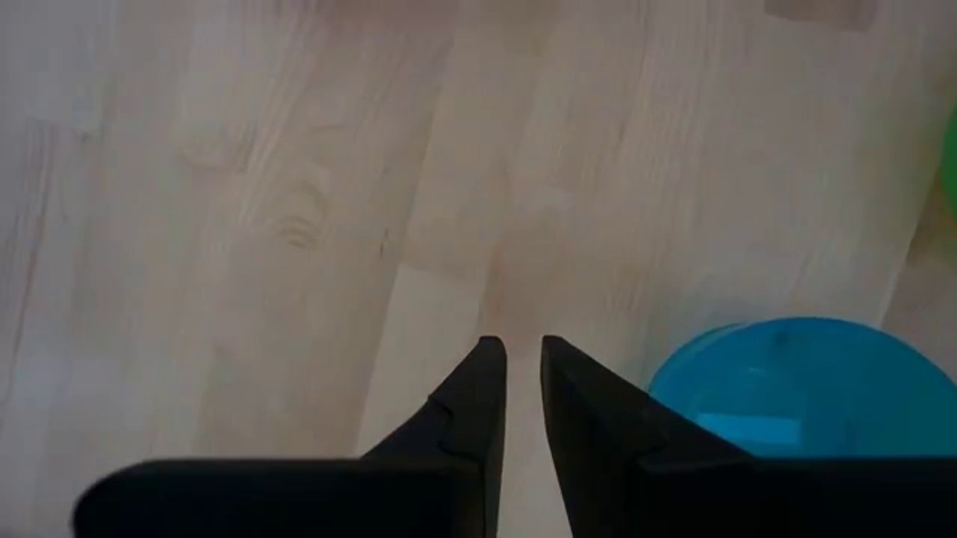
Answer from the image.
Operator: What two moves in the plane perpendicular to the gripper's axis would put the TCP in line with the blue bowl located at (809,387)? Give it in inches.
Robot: You'd move 5.4 in right and 2.6 in down.
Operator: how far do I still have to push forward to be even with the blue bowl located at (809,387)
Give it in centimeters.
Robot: Something like 8.9 cm.
